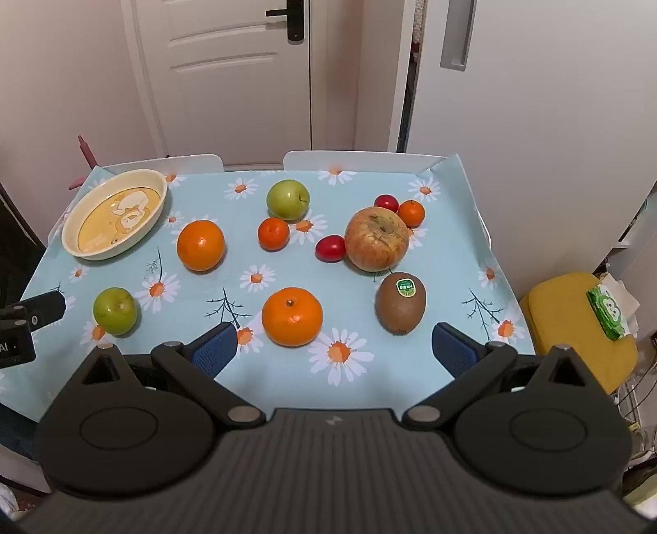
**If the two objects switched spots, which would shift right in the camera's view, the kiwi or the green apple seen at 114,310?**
The green apple

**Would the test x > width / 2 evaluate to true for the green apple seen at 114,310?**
No

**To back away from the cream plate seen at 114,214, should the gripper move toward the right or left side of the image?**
Right

